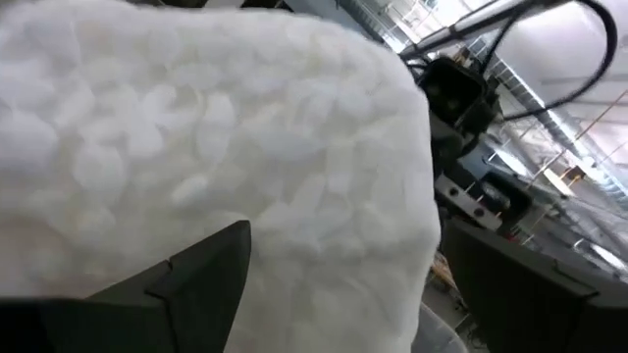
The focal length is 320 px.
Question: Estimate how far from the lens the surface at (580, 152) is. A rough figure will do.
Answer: 392 cm

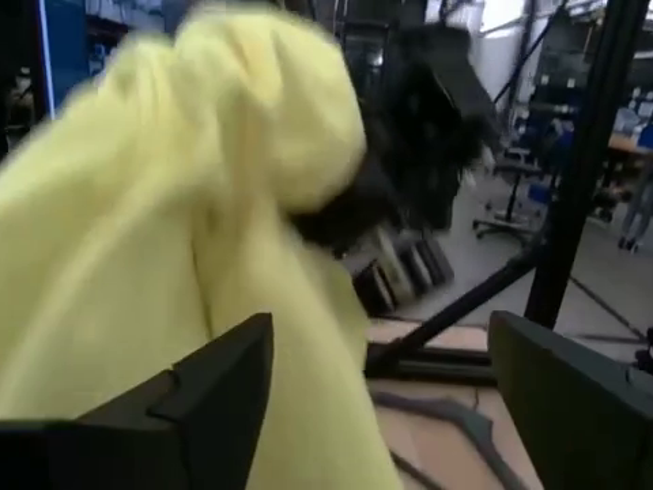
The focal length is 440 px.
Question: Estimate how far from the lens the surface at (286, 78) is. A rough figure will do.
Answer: 19 cm

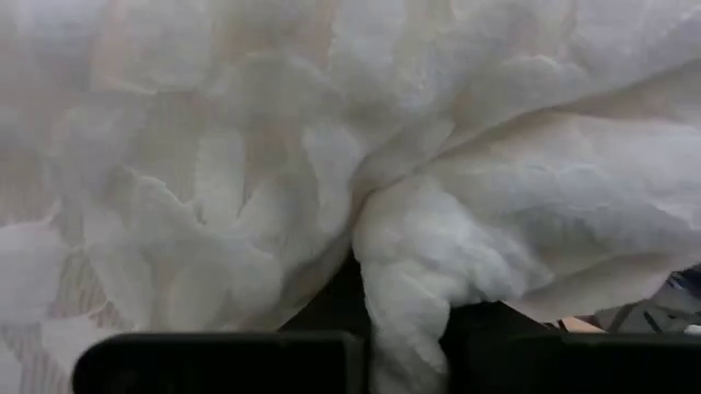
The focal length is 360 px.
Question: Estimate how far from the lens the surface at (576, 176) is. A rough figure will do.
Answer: 7 cm

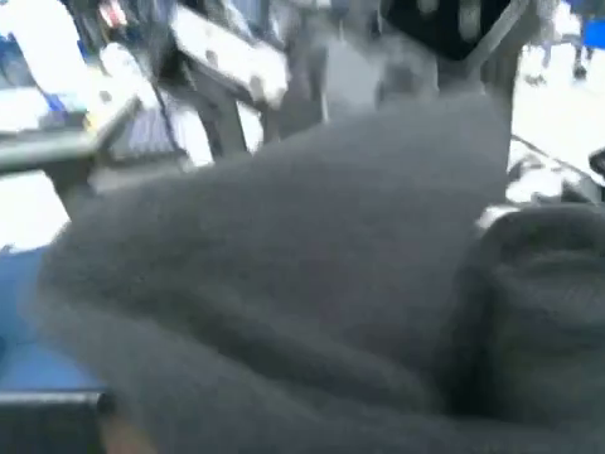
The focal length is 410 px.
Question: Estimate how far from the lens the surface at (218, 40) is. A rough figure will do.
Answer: 16 cm

